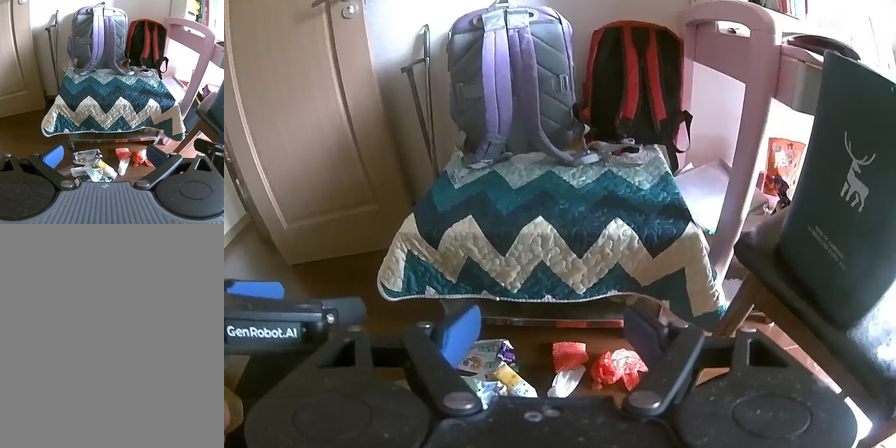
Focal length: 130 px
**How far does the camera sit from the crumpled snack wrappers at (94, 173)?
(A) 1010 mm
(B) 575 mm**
(B)

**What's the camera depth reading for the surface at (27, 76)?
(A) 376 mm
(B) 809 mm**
(B)

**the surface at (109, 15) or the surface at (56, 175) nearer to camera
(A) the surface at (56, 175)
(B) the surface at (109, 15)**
(A)

